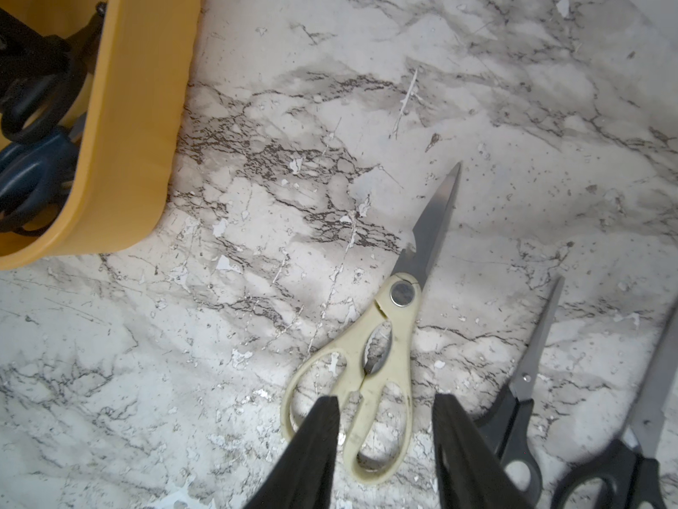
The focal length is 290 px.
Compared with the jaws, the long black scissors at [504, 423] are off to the right.
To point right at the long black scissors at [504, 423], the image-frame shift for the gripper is down.
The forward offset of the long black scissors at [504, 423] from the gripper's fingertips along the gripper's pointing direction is 0.050m.
